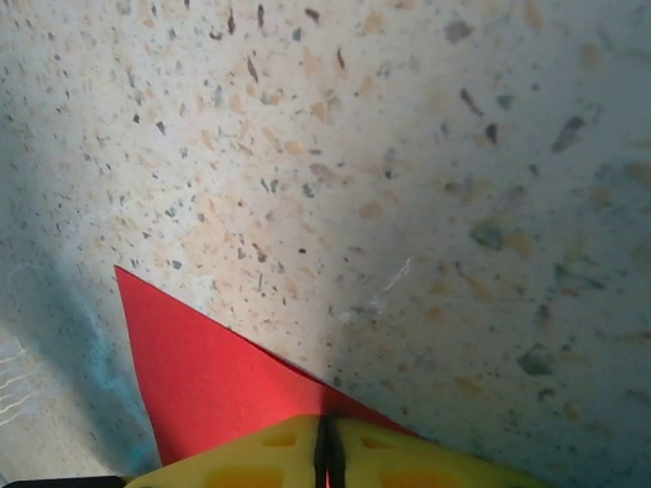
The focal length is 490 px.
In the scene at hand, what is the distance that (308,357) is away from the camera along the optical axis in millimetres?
89

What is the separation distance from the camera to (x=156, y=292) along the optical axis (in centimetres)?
12.0

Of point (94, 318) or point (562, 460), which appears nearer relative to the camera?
point (562, 460)

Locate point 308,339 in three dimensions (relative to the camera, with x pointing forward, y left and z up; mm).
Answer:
(87, 3, -17)

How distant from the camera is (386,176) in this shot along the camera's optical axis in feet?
0.210

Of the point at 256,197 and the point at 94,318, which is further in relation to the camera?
the point at 94,318

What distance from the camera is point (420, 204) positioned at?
0.204ft

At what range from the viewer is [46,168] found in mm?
139

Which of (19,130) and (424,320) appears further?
(19,130)

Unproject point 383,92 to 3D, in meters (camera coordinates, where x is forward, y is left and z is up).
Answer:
(0.060, -0.007, 0.019)

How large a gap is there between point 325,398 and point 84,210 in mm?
87

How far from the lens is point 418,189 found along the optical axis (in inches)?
2.43

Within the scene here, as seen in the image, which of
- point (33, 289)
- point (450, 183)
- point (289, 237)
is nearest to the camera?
point (450, 183)

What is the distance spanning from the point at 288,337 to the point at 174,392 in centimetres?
6.2

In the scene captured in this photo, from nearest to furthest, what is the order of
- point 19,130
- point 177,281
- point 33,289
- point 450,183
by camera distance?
point 450,183 → point 177,281 → point 19,130 → point 33,289

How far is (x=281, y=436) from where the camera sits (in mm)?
78

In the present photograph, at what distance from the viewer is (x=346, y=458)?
69 mm

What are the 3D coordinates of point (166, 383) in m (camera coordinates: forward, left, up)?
(0.137, 0.046, -0.040)

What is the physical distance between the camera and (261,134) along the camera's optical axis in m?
0.077

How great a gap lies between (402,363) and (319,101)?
4.1cm

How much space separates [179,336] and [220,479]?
2.28 inches

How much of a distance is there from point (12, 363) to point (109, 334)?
172mm

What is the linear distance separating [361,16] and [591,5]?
0.083ft
